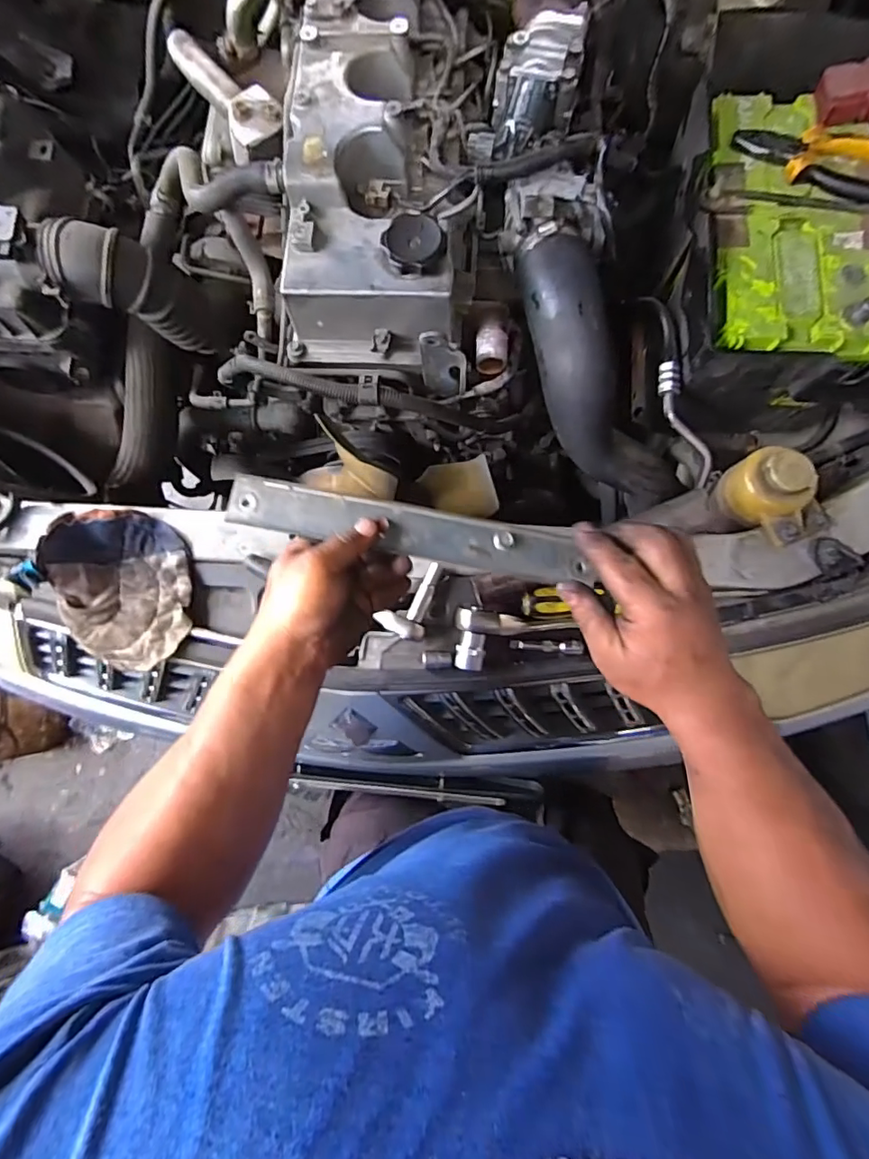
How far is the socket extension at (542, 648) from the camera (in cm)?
55.7
